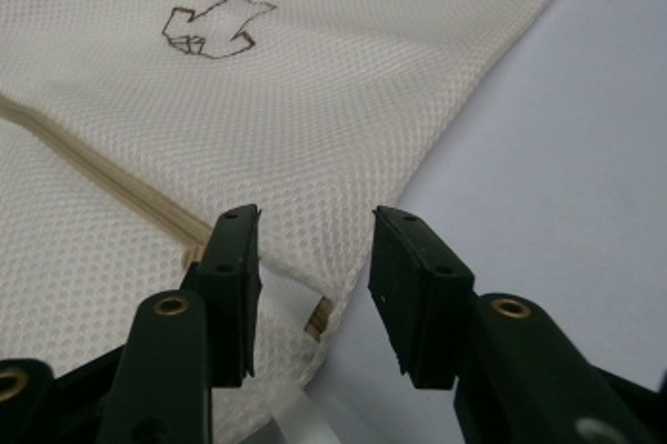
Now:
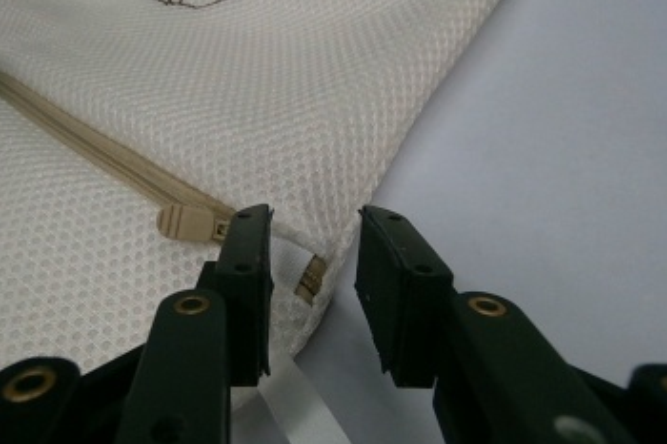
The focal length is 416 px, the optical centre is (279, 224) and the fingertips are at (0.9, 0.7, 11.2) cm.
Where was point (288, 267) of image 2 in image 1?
[299, 306]
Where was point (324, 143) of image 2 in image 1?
[333, 196]
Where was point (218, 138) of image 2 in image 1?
[238, 186]
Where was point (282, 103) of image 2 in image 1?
[295, 157]
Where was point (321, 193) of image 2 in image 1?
[329, 241]
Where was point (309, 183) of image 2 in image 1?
[319, 232]
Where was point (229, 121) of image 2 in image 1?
[248, 170]
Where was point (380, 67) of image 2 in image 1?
[382, 129]
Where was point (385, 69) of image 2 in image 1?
[387, 131]
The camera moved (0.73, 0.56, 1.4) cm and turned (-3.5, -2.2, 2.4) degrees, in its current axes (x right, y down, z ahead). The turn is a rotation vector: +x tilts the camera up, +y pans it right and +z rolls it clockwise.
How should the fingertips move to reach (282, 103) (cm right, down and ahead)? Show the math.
Same point in image 1: (295, 157)
Lens distortion: small
Without the rotation = (295, 157) rotated by (3.5, 2.2, -2.4) degrees = (308, 130)
Disparity in y = 130 - 103 = 27 px
Pixels from centre = 130 - 224 = -94 px
Depth = (focal length * move down - pixels from centre * move ahead) / disparity = (416 * 0.56 - (-94) * 1.4) / 27 = (232.96 - (-131.6)) / 27 = 364.56 / 27 = 13.5 cm
Right of the camera = (x - centre x) * depth / focal length = (282 - 279) * 13.5 / 416 = 0.1 cm
Down from the camera = (y - centre y) * depth / focal length = (103 - 224) * 13.5 / 416 = -3.9 cm
From the fingertips = (right, down, depth) - fingertips = (0.1, -3.9, 13.5) - (0.9, 0.7, 11.2) = (-0.8, -4.6, 2.3) cm
If I closed now, would that point be between the fingertips? no
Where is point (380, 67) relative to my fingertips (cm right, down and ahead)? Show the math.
Same point in image 1: (382, 129)
Lens distortion: small
Without the rotation = (382, 129) rotated by (3.5, 2.2, -2.4) degrees = (396, 96)
Disparity in y = 96 - 67 = 29 px
Pixels from centre = 96 - 224 = -128 px
Depth = (focal length * move down - pixels from centre * move ahead) / disparity = (416 * 0.56 - (-128) * 1.4) / 29 = (232.96 - (-179.2)) / 29 = 412.16 / 29 = 14.2 cm
Right of the camera = (x - centre x) * depth / focal length = (380 - 279) * 14.2 / 416 = 3.4 cm
Down from the camera = (y - centre y) * depth / focal length = (67 - 224) * 14.2 / 416 = -5.4 cm
From the fingertips = (right, down, depth) - fingertips = (3.4, -5.4, 14.2) - (0.9, 0.7, 11.2) = (2.5, -6.1, 3.0) cm
If I closed now, would that point be between the fingertips? no
